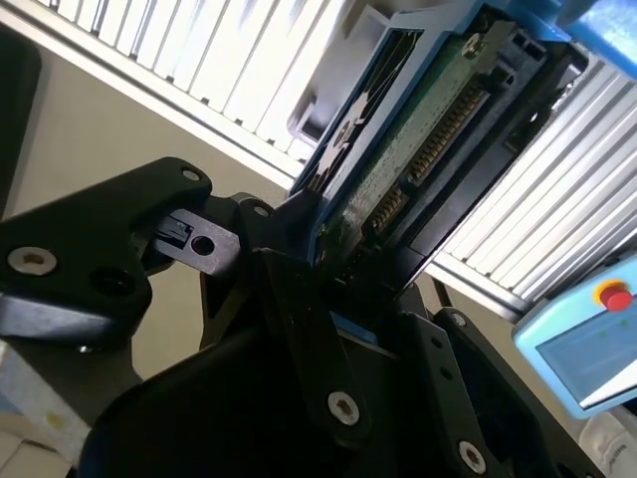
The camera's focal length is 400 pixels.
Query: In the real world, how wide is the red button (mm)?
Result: 30 mm
